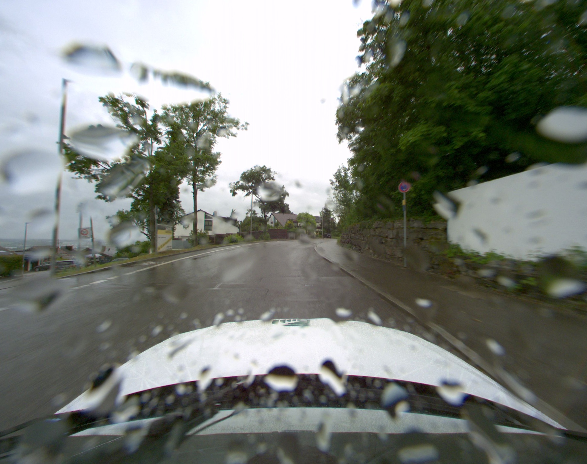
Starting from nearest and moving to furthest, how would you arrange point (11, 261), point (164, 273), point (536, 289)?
point (536, 289), point (164, 273), point (11, 261)

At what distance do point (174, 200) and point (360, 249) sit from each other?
84.7 feet

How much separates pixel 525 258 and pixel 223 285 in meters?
7.70

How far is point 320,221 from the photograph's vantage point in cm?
7707

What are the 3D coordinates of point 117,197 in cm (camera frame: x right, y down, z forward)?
(-1186, -229, 1579)

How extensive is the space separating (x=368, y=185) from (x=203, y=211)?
40292 millimetres

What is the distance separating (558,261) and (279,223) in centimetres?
6015

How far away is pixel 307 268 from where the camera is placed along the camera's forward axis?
377 inches

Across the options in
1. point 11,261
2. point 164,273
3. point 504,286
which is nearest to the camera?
point 504,286

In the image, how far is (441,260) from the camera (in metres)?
7.70

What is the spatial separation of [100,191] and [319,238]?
167ft

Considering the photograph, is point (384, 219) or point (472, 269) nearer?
point (472, 269)

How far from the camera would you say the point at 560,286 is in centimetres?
441

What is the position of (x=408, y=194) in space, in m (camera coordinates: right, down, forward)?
(4.62, -1.51, 9.73)

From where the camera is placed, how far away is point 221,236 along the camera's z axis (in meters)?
42.8

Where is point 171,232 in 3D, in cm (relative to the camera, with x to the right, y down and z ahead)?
(-911, 4, 1749)

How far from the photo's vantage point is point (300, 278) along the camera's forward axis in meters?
7.51

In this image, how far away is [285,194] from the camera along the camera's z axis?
42088 mm

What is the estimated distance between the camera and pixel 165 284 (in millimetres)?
6938

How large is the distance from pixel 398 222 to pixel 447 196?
2241 millimetres

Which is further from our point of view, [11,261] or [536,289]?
[11,261]

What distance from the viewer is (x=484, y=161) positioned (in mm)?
11140

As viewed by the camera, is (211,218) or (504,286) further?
(211,218)
